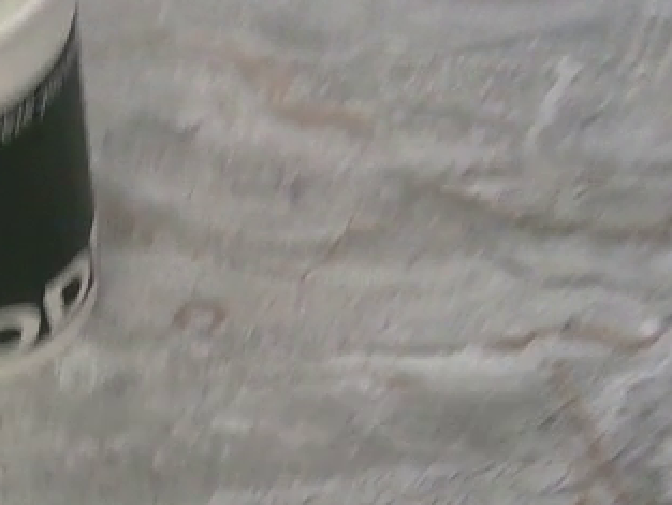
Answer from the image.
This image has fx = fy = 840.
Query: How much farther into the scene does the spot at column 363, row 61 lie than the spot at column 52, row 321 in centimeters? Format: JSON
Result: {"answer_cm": 10.7}
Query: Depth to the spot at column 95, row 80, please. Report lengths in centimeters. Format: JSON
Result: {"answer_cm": 29.8}
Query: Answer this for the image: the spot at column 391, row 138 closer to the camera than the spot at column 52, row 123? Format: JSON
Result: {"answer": false}
